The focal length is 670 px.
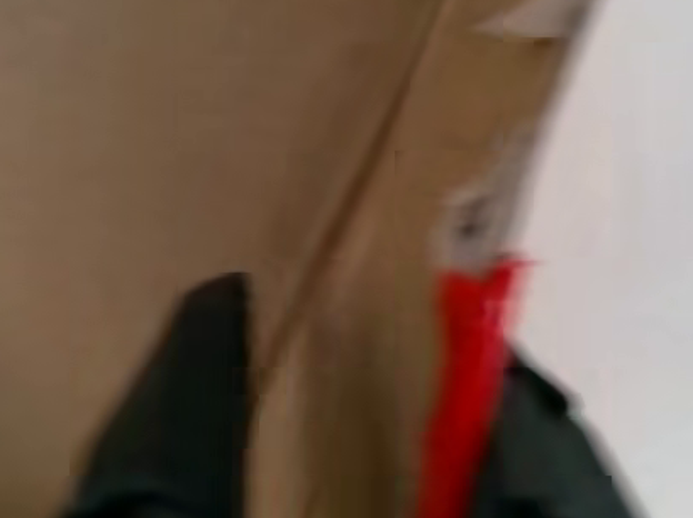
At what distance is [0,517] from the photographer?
0.382 feet

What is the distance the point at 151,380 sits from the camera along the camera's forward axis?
69mm

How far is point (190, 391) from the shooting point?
0.067 m

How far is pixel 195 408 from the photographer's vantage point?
0.066 metres

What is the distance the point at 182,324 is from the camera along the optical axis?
0.251 feet

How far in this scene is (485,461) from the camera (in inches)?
2.56

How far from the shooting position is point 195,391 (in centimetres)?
6.7
